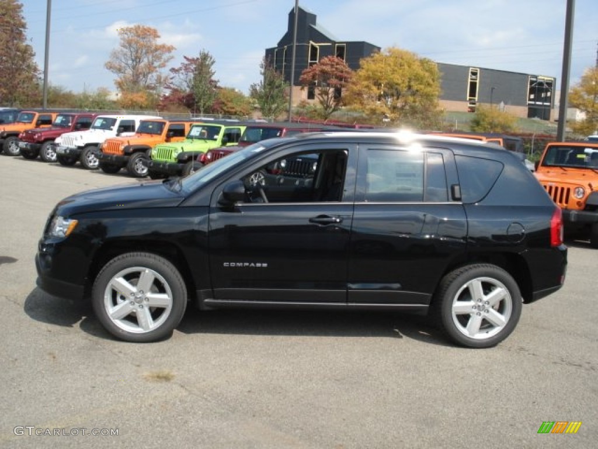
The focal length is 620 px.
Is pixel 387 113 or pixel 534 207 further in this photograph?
pixel 387 113

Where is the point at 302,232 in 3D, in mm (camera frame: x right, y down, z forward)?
(26, 63, 4895)

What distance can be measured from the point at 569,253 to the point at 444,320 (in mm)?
5507

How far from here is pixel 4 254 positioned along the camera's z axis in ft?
25.0

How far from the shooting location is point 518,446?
11.7ft

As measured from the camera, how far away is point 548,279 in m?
5.26

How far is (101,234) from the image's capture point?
4844 millimetres

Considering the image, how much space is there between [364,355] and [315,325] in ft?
2.60

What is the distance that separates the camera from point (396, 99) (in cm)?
3594

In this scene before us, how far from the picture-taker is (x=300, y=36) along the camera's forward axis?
215 ft

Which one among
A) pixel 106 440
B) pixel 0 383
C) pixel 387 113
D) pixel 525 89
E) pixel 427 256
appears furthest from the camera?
pixel 525 89

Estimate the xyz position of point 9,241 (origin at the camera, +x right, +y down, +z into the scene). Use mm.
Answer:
(-3959, 227, 8414)

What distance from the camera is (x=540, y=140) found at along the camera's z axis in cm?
3103

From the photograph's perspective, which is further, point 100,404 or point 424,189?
point 424,189

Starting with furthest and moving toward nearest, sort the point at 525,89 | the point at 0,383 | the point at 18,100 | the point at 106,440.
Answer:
the point at 525,89, the point at 18,100, the point at 0,383, the point at 106,440

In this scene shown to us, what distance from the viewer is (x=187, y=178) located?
567 centimetres

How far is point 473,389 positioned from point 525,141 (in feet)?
94.7

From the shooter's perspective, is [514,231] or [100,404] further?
[514,231]

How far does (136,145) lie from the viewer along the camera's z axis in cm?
1881

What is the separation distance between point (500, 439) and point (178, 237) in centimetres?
270

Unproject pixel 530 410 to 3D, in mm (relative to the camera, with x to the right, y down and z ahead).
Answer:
(1518, 1215, 4039)

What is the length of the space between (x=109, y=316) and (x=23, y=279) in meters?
2.20

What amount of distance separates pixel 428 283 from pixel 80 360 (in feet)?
9.08
